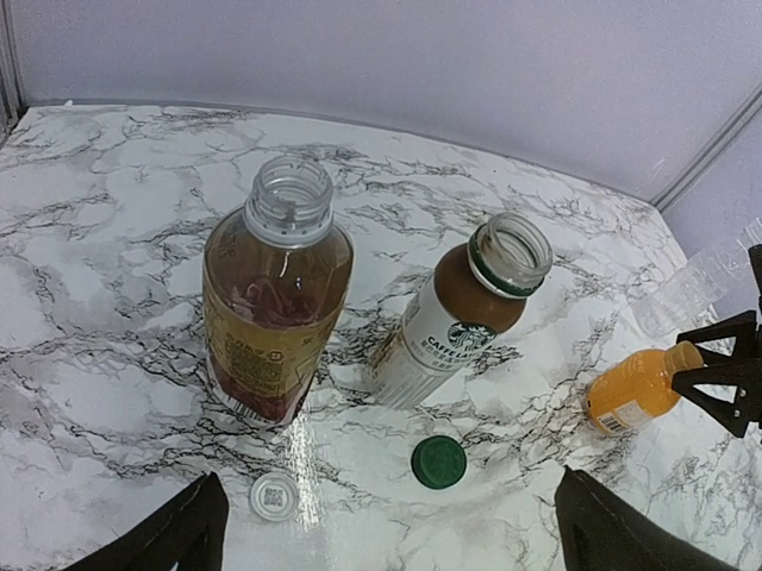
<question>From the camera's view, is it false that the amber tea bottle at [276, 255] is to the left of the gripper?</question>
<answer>No</answer>
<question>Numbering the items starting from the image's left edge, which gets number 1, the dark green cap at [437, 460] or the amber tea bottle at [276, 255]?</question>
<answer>The amber tea bottle</answer>
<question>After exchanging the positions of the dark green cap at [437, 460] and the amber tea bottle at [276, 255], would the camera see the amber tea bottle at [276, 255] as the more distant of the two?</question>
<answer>Yes</answer>
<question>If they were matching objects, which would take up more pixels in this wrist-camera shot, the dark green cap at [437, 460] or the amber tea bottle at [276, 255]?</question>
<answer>The amber tea bottle</answer>
